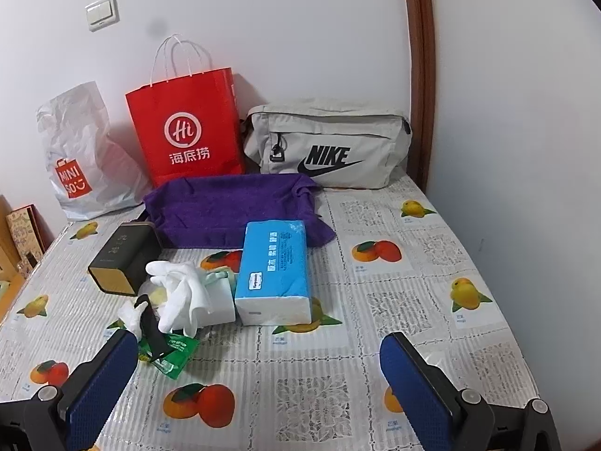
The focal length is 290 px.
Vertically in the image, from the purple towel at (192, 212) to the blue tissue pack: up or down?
down
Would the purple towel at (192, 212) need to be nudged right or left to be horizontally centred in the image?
right
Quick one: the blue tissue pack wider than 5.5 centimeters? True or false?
True
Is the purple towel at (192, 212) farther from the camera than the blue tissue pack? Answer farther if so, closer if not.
farther
